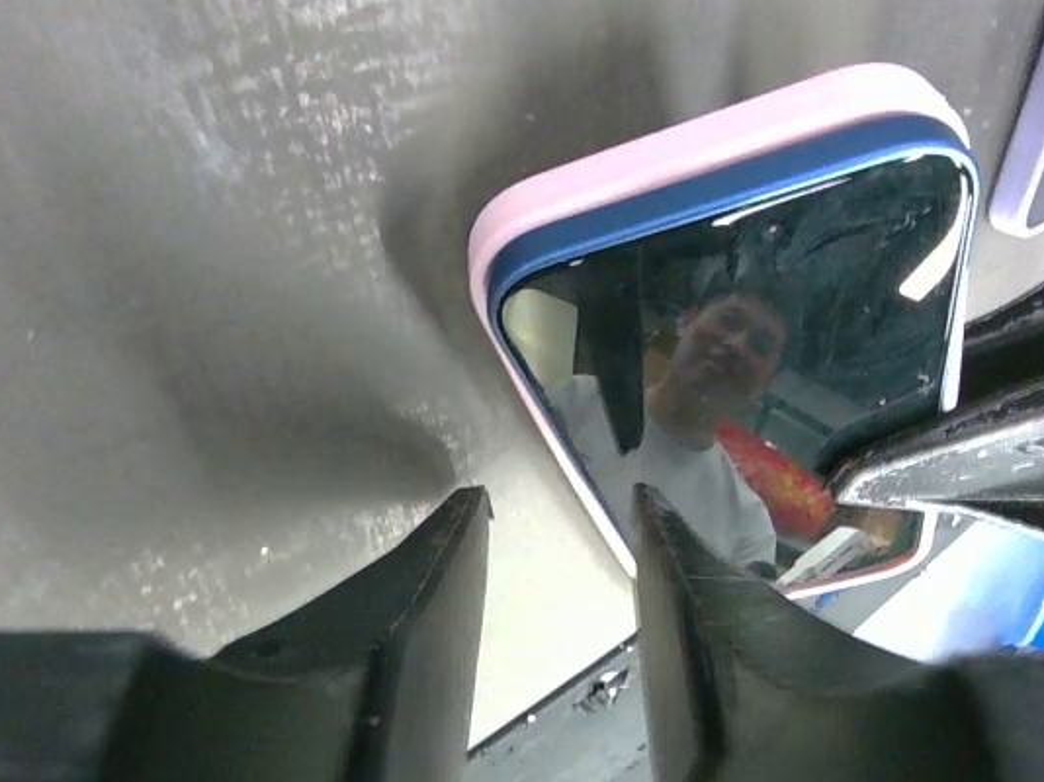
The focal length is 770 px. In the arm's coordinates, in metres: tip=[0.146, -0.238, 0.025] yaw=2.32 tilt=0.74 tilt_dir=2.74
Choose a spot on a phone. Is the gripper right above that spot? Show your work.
Phone: at (718, 300)
Going straight down, the gripper lands at: (510, 469)
Offset right in the picture ≈ 0.015 m
Offset up in the picture ≈ 0.048 m
Picture right, in the arm's axes = (cos(yaw), sin(yaw)) = (cos(2.32), sin(2.32)) = (-0.681, 0.732)
Picture up, in the arm's axes = (-sin(yaw), cos(yaw)) = (-0.732, -0.681)
Move = offset right × picture right + offset up × picture up = 0.015 × (-0.681, 0.732) + 0.048 × (-0.732, -0.681) = (-0.045, -0.022) m
New position = tip + move = (0.146, -0.238) + (-0.045, -0.022) = (0.101, -0.260) m
Distance to move = √((-0.045)² + (-0.022)²) = 0.050 m
Lined up (within 0.02 m)? 0.050 ≥ 0.02, so no
